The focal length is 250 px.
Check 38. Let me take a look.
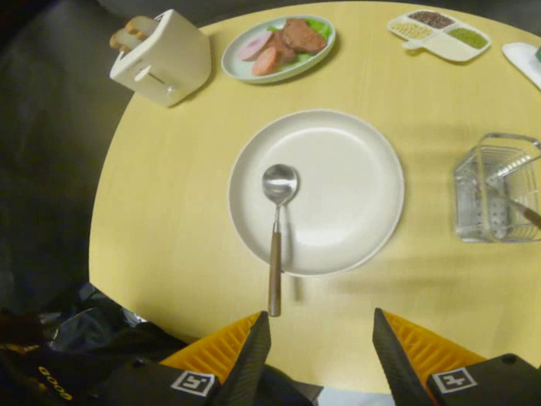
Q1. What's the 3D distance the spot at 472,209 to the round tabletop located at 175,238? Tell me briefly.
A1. Around 38.6 cm.

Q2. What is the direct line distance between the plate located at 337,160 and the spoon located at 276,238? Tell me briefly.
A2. Straight line: 12.8 cm.

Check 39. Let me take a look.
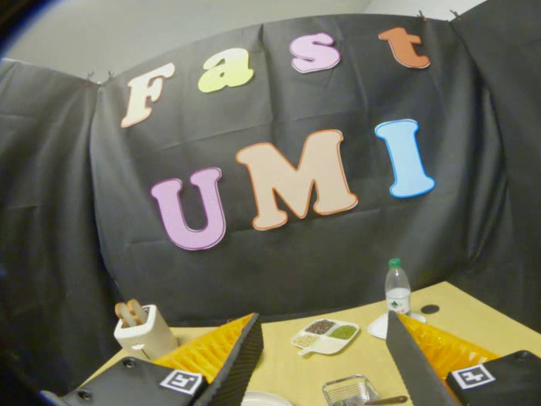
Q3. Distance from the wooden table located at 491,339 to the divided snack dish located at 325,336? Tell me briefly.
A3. That's roughly 43.7 cm.

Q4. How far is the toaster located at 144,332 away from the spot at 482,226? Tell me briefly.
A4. The distance is about 117.5 cm.

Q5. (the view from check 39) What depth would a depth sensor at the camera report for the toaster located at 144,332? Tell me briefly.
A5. It's about 49.9 cm away.

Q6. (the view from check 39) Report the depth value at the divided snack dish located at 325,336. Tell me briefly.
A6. 58.6 cm, roughly.

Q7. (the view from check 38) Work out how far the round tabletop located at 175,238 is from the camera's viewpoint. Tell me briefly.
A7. Roughly 36.9 cm.

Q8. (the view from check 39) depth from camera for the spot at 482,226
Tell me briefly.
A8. Estimated at 70.1 cm.

